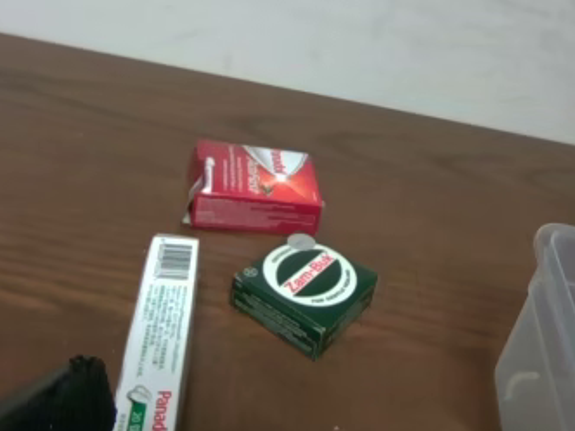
[request] Grasp planning: width of the red box at (253, 184), in centimetres?
[reply] 8.7cm.
[request] Looking at this photo, what's the depth of the dark green box at (303, 291), in centimetres?
[reply] 31.9cm.
